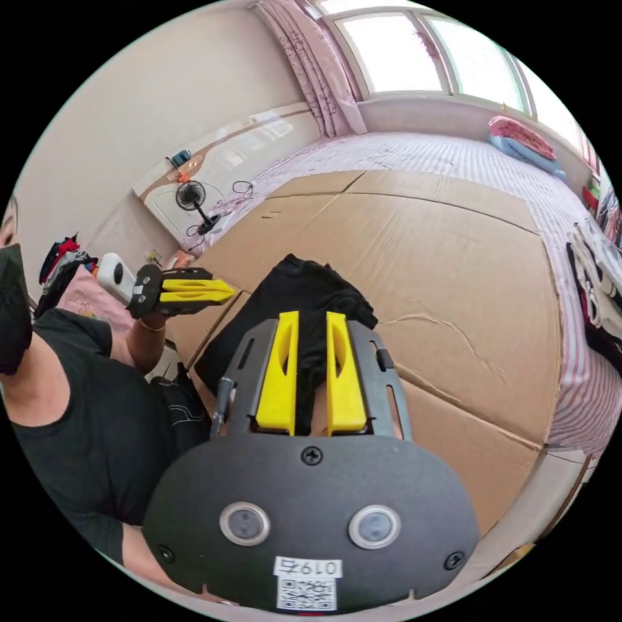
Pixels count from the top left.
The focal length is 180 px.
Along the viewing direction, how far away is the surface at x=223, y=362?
~0.369 m.
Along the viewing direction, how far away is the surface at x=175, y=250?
~1.483 m.
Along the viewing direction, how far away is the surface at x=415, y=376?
~0.278 m.
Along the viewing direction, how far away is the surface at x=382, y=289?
~0.396 m.
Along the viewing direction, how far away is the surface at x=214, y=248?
~0.938 m.
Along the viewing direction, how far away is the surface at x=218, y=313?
~0.585 m.
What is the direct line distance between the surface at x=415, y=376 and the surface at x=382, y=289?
~0.204 m.
